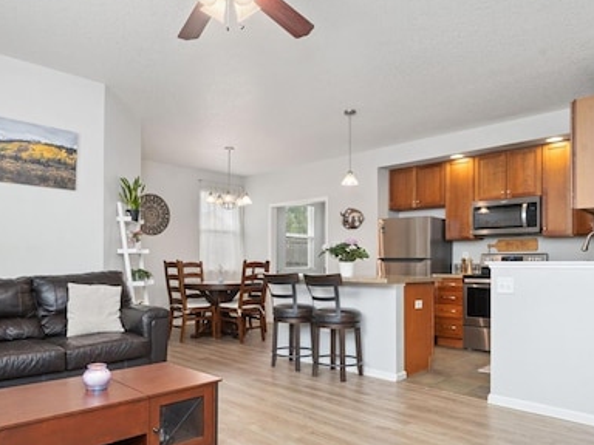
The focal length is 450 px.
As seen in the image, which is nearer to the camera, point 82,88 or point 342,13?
point 342,13

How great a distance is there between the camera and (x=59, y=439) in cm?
167

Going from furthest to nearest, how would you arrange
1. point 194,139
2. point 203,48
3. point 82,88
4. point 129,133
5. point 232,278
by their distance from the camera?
1. point 232,278
2. point 194,139
3. point 129,133
4. point 82,88
5. point 203,48

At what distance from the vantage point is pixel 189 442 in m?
2.10

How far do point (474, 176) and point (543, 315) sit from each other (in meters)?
2.90

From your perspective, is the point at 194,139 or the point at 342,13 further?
the point at 194,139

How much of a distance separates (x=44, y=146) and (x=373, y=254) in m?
4.36

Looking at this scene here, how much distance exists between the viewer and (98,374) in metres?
1.98

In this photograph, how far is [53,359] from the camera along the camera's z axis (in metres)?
2.83

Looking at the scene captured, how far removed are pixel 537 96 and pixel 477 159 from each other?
1.32 m

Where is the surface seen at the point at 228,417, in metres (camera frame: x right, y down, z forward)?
(-0.46, 1.31, 2.90)

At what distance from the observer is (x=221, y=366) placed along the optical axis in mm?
4308

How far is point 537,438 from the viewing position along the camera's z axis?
2.75 metres

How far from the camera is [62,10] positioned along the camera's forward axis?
2973 millimetres

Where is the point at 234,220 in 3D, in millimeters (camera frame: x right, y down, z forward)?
(-1152, -26, 8112)

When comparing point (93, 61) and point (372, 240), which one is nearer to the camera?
point (93, 61)

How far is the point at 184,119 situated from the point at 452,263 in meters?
4.02

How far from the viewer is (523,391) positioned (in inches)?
130

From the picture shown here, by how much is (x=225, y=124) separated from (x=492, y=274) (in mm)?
3348

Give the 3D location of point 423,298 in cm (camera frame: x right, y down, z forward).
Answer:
(122, 76, 448)

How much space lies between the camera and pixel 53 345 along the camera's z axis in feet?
9.64

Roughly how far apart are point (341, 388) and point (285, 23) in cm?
276

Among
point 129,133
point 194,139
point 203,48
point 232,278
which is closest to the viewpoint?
point 203,48
